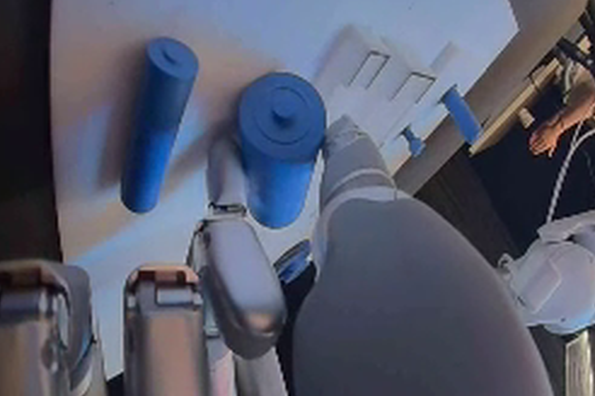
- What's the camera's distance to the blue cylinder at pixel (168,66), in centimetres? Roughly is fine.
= 7
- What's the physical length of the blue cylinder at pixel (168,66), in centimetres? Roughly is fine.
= 5
